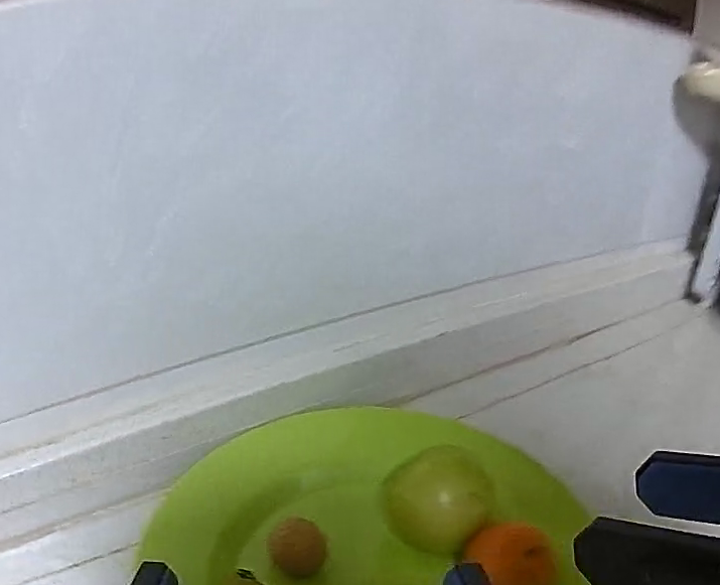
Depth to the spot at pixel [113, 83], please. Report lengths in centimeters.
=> approximately 22.3 cm
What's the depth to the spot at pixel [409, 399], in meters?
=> approximately 0.381 m
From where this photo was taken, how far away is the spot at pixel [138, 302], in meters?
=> approximately 0.269 m
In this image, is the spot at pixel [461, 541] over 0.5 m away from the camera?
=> no
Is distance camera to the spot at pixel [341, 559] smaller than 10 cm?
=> no
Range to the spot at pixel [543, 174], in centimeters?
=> approximately 38.7 cm
